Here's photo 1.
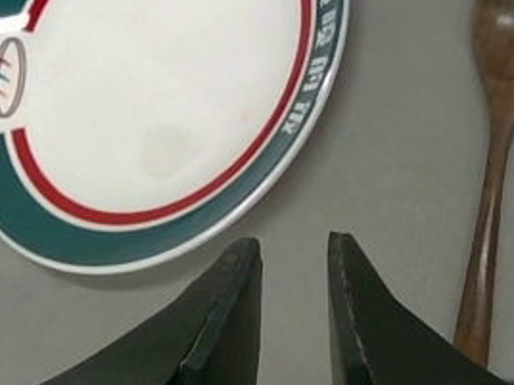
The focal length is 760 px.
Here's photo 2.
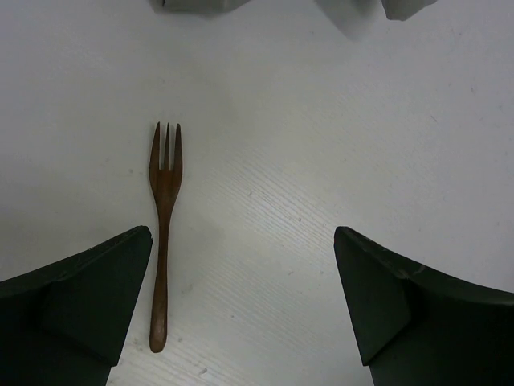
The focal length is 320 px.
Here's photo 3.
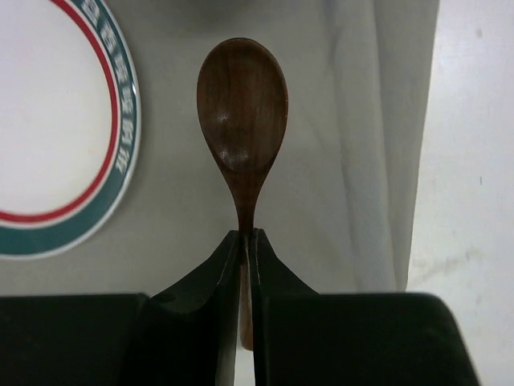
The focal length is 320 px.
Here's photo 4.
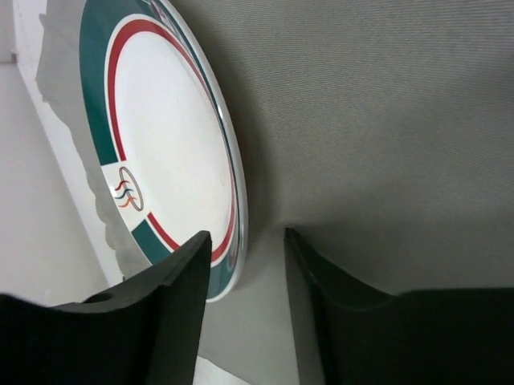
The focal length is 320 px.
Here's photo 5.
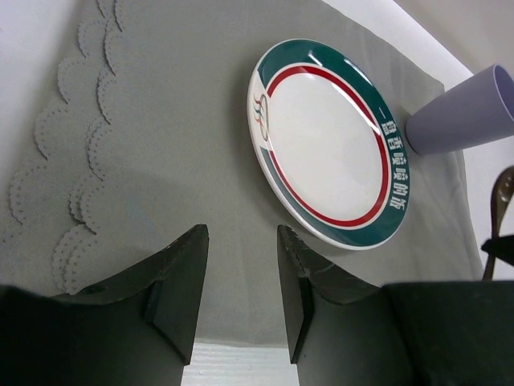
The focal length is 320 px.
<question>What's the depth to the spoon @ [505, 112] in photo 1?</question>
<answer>24.9 cm.</answer>
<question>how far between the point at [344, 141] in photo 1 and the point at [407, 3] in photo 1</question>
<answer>5.9 cm.</answer>
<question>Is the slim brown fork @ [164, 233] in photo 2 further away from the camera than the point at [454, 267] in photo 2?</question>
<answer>No.</answer>
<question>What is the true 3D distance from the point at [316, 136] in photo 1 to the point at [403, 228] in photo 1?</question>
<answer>5.2 cm.</answer>
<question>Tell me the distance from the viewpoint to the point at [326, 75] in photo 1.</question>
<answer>26.8 cm.</answer>
